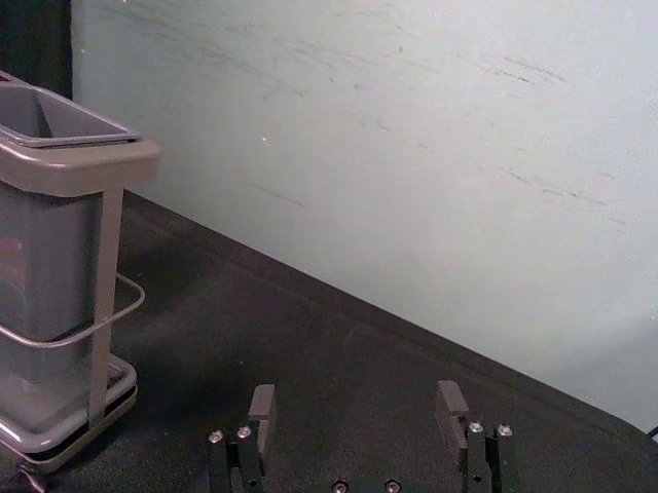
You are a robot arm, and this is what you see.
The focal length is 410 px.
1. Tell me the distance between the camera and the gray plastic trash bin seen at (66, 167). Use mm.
133
